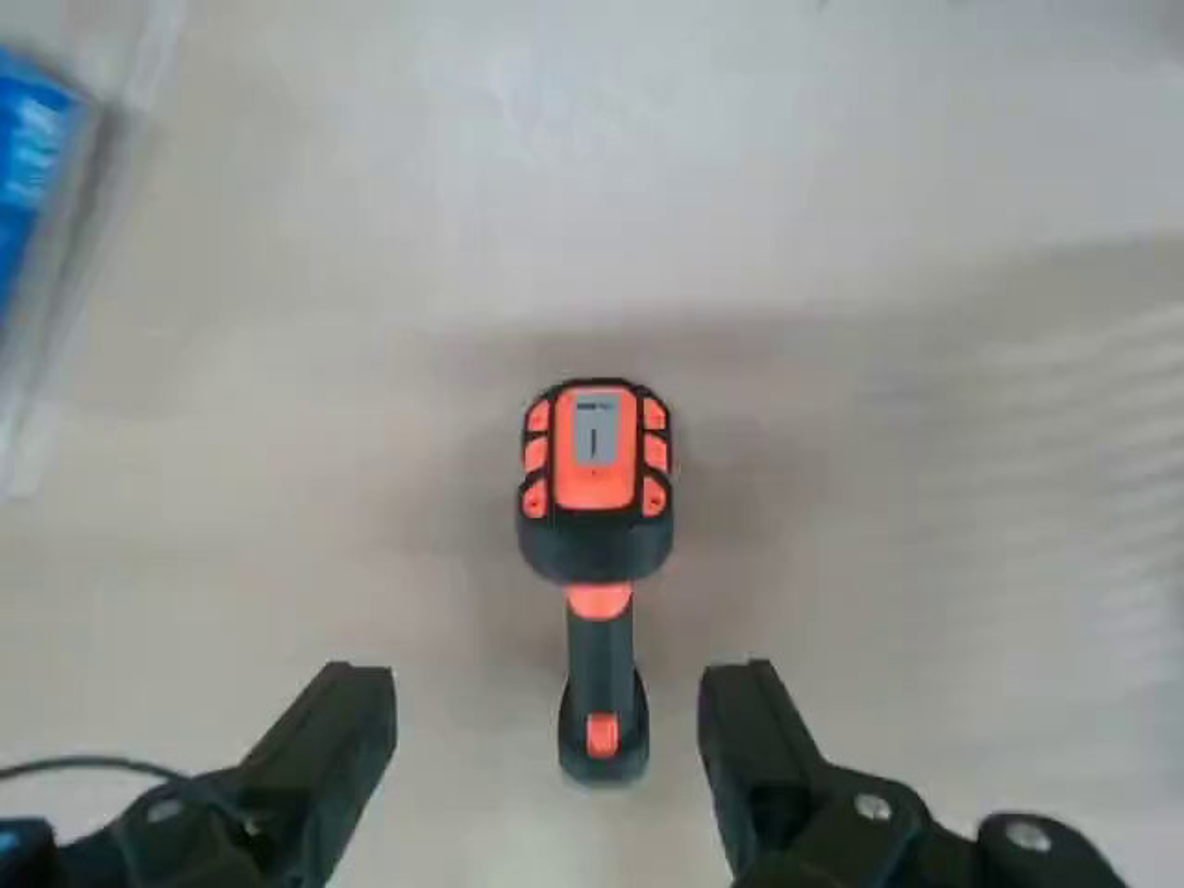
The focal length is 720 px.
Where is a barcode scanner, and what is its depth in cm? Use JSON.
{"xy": [594, 509], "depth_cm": 29.9}
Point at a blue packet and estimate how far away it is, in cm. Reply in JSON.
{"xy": [43, 111], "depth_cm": 29.1}
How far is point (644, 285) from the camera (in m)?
0.350
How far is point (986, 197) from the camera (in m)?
0.334
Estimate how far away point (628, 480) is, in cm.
30.7
